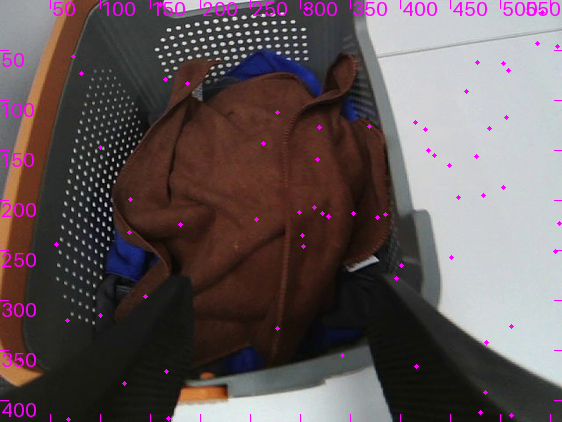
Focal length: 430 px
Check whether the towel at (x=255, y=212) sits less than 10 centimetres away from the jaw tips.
no
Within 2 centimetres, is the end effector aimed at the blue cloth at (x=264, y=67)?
no
